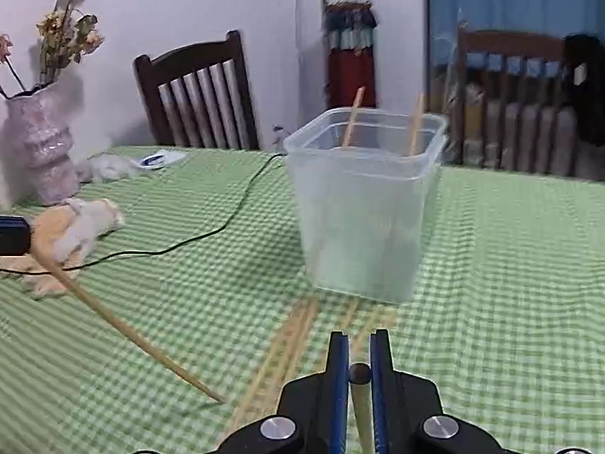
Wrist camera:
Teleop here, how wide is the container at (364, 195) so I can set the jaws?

approximately 136mm

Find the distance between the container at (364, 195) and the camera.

approximately 415mm

